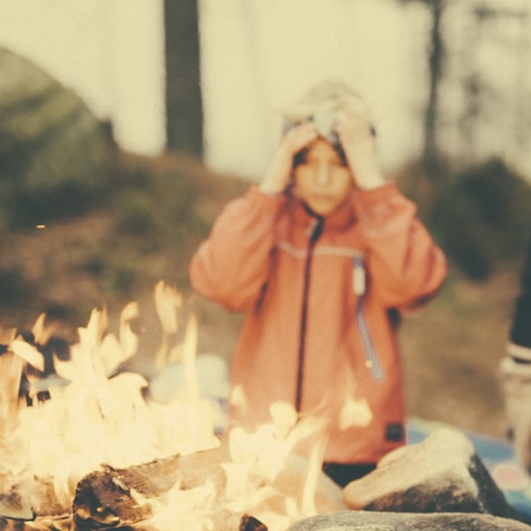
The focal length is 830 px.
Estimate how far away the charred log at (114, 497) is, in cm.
226.0
